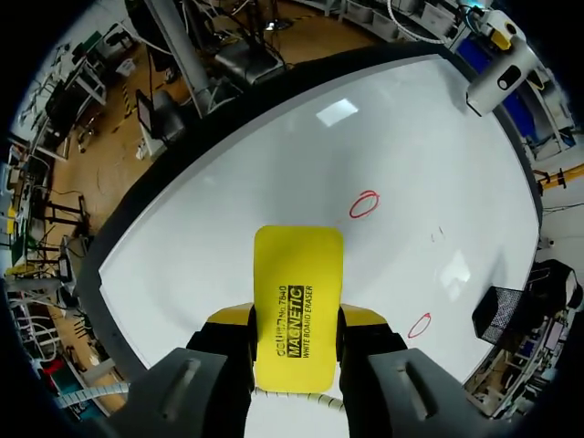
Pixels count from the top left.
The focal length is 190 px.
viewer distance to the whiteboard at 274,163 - 19.4 centimetres
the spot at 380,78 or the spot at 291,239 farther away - the spot at 380,78
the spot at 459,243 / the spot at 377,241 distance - 13.5 centimetres
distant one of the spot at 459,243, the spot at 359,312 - the spot at 459,243
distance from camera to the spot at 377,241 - 18.8 centimetres
